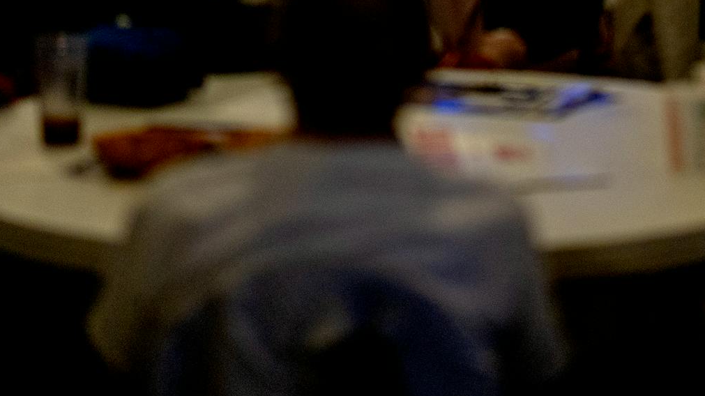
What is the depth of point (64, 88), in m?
2.588
